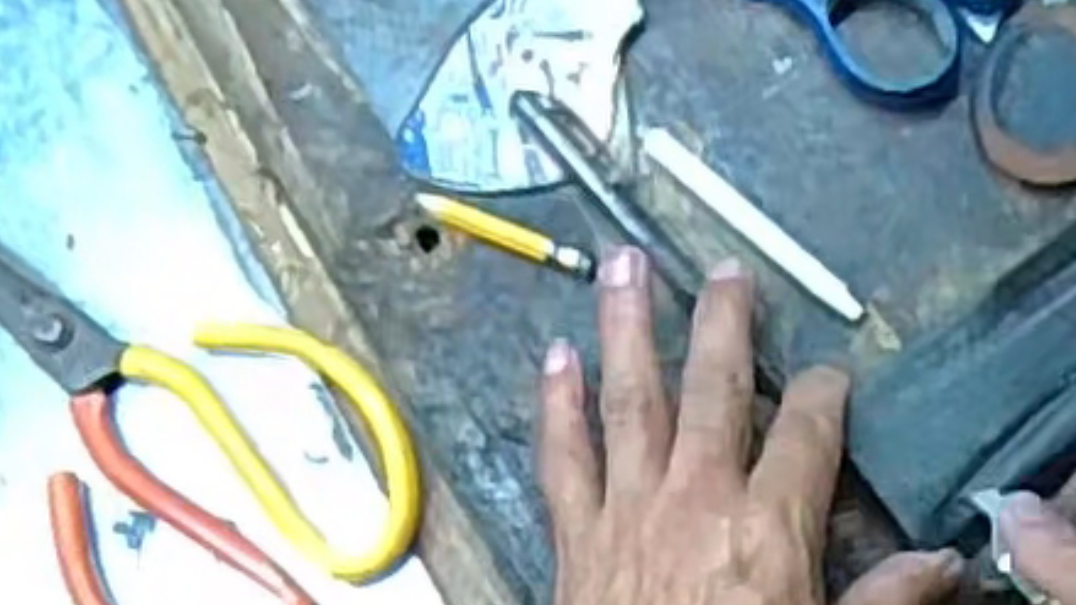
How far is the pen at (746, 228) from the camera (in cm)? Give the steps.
Edges: (638, 128), (863, 320)
Physical span across the view: about 9.1 cm
Span in the image = sqrt((863 - 638)^2 + (320 - 128)^2) = 296 px
Focal length: about 1540 px
Distance from the camera = focal length * physical span / span in the image = 1540 * 9.1 / 296 = 47.3 cm
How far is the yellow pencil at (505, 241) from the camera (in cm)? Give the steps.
Edges: (415, 201), (595, 267)
Physical span across the view: about 5.9 cm
Span in the image = sqrt((595 - 415)^2 + (267 - 201)^2) = 192 px
Distance from the camera = focal length * physical span / span in the image = 1540 * 5.9 / 192 = 47.3 cm
